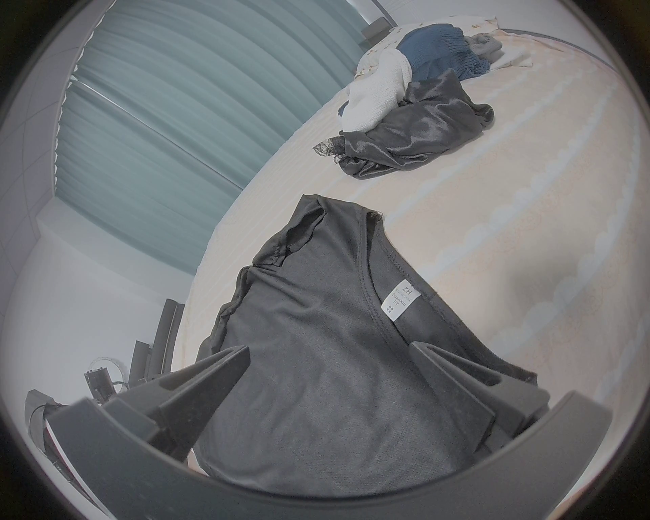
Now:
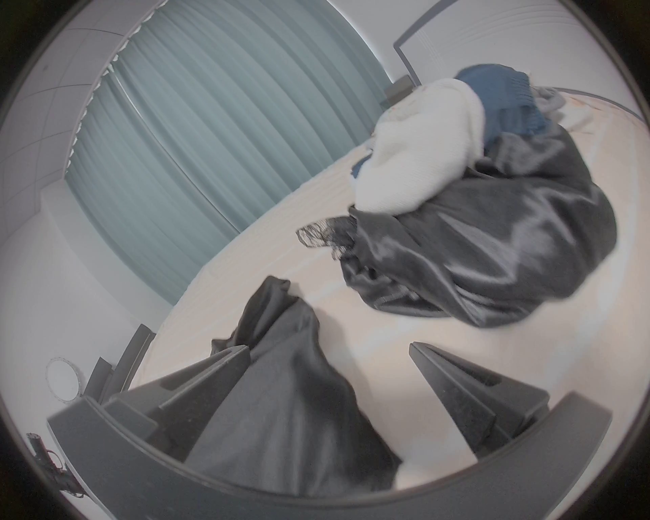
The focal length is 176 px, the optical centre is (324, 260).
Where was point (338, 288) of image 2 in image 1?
[339, 179]
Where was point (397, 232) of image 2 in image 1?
[364, 138]
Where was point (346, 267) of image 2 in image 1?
[342, 164]
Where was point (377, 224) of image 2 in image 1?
[355, 137]
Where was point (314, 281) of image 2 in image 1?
[325, 182]
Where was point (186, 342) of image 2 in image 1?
[230, 269]
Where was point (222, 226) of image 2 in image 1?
[226, 187]
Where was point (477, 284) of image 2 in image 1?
[399, 150]
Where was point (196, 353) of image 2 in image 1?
[245, 264]
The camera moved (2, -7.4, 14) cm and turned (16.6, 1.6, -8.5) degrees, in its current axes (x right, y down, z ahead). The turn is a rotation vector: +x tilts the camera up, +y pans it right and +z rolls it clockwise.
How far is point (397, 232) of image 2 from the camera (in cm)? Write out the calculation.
Match in image 1: (364, 138)
Lens distortion: too large to triangulate
Depth by eye ≈ 10.9 cm
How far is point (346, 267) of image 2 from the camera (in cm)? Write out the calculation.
Match in image 1: (342, 164)
Lens distortion: too large to triangulate
Depth by eye ≈ 15.5 cm
